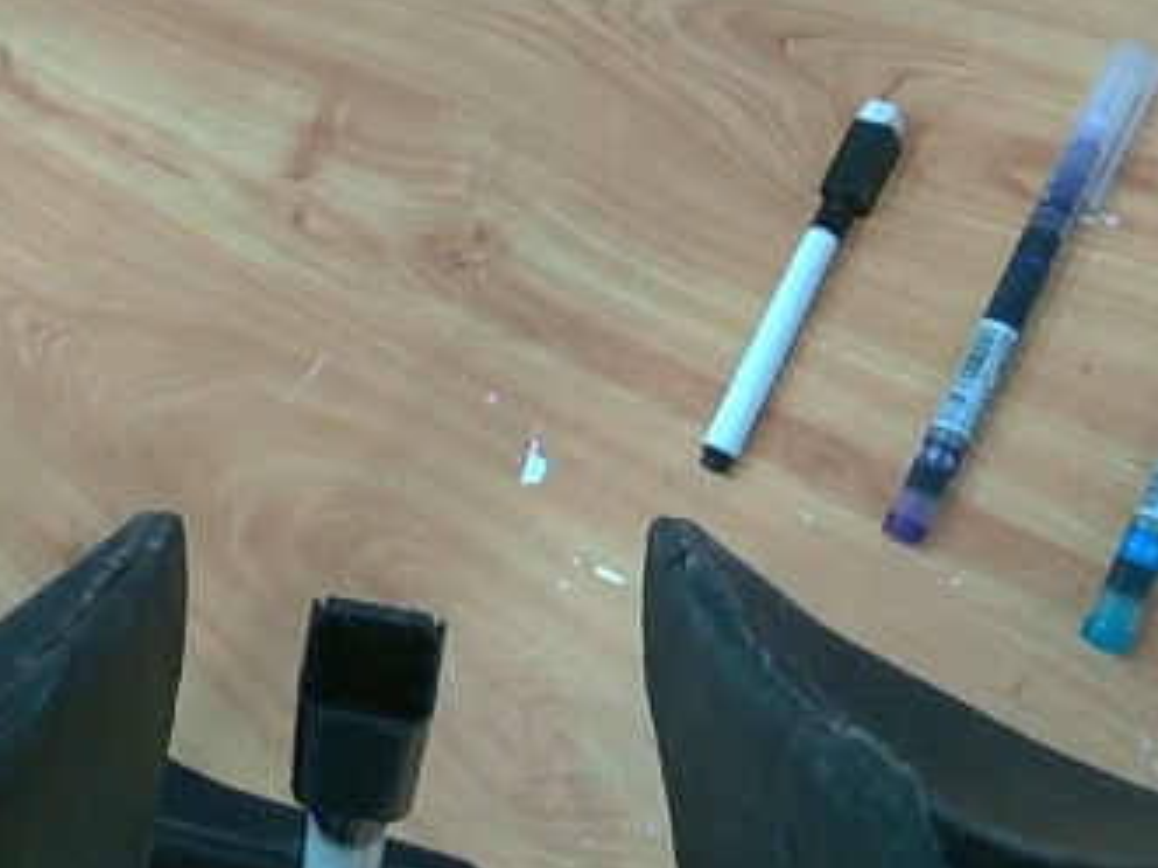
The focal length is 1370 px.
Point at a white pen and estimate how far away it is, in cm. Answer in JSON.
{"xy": [858, 173], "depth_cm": 36.2}
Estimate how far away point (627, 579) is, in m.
0.360
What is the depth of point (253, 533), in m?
0.431
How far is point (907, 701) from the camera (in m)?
0.094
